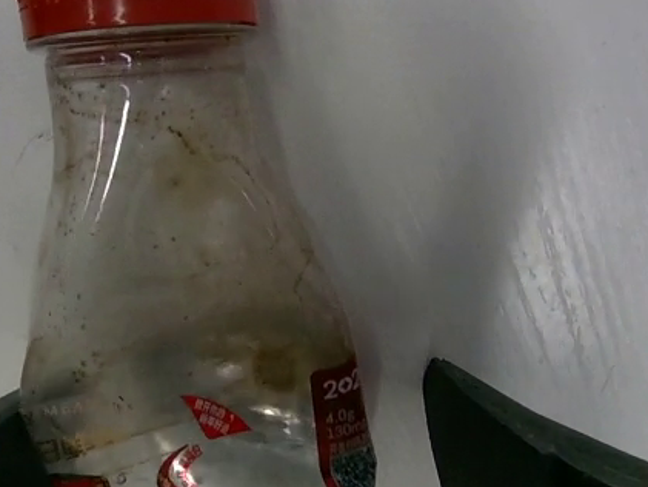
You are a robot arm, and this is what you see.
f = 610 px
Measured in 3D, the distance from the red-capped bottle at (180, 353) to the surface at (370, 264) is 2.1 in.
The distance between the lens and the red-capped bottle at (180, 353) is 4.2 in.
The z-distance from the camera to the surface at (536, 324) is 5.7 in.
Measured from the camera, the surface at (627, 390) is 5.9 in away.
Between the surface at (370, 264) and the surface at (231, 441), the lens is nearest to the surface at (231, 441).
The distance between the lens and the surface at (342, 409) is 4.7 in.
